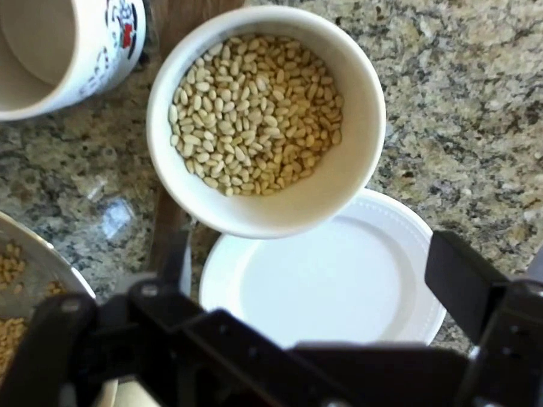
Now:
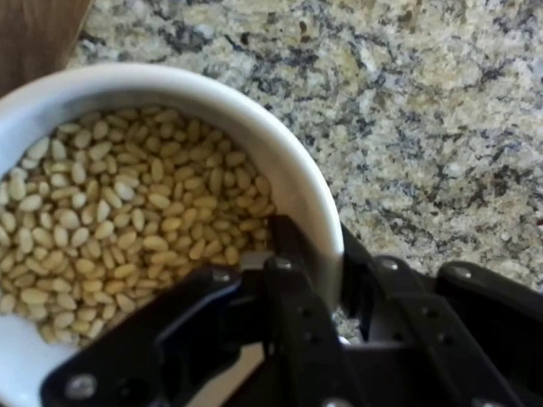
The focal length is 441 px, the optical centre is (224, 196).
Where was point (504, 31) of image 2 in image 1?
[533, 0]
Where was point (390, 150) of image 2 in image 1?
[443, 93]
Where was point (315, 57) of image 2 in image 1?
[386, 30]
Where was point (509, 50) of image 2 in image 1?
[537, 14]
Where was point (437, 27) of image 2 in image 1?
[479, 1]
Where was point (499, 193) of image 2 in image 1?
[532, 122]
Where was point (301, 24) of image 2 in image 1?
[377, 8]
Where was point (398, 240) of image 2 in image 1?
[450, 158]
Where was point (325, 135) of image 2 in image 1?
[394, 84]
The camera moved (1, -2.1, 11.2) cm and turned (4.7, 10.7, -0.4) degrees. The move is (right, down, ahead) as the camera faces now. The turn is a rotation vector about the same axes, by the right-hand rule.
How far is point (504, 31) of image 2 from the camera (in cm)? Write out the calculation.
Same point in image 1: (533, 0)
Lens distortion: small
Without the rotation = (533, 0) rotated by (-4.7, -10.7, 0.4) degrees = (417, 61)
Parallax in x = 417 − 504 = -87 px
Pixels from centre = 417 − 224 = 193 px
Depth = (focal length × move right − pixels from centre × move ahead) / parallax = (441 × 1 − 193 × 11.2) / (-87) = (441 − 2161.6) / (-87) = -1720.6 / (-87) = 19.8 cm
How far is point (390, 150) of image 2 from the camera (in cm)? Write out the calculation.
Same point in image 1: (443, 93)
Lens distortion: small
Without the rotation = (443, 93) rotated by (-4.7, -10.7, 0.4) degrees = (346, 137)
Parallax in x = 346 − 390 = -44 px
Pixels from centre = 346 − 224 = 122 px
Depth = (focal length × move right − pixels from centre × move ahead) / parallax = (441 × 1 − 122 × 11.2) / (-44) = (441 − 1366.4) / (-44) = -925.4 / (-44) = 21.0 cm
